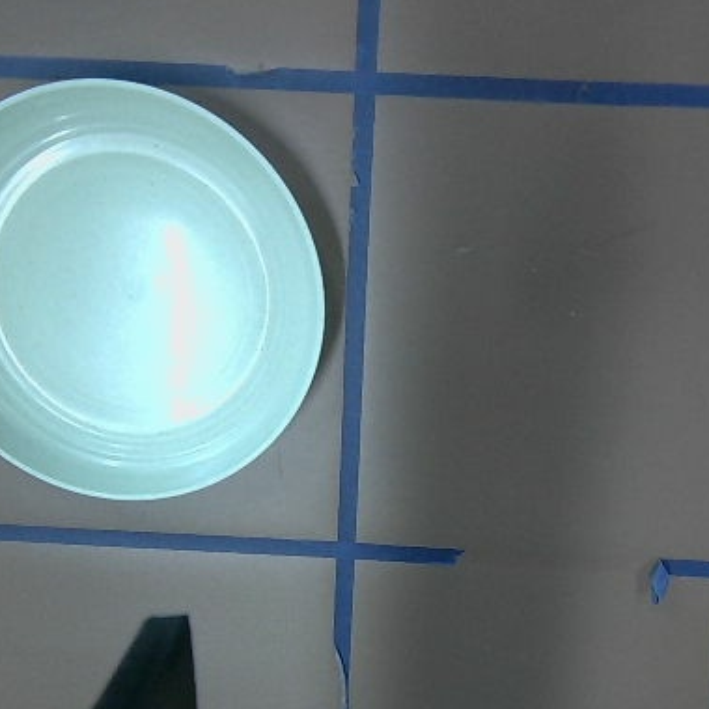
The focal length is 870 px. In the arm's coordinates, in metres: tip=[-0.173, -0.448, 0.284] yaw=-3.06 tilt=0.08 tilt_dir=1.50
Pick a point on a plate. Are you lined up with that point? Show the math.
Plate: pixel (116, 299)
Spot straight below the gripper: (431, 337)
Gap right in the image ≈ -0.153 m
Gap up in the image ≈ 0.024 m
Image right, in the arm's axes = (cos(yaw), sin(yaw)) = (cos(-3.06), sin(-3.06)) = (-0.997, -0.082)
Image up, in the arm's axes = (-sin(yaw), cos(yaw)) = (0.082, -0.997)
Move = gap right * image right + gap up * image up = -0.153 * (-0.997, -0.082) + 0.024 * (0.082, -0.997) = (0.155, -0.011) m
Target = tip + move = (-0.173, -0.448) + (0.155, -0.011) = (-0.018, -0.459) m
Length of the move = sqrt(0.155^2 + (-0.011)^2) = 0.155 m
Lined up (within 0.02 m)? 0.155 >= 0.02, so no
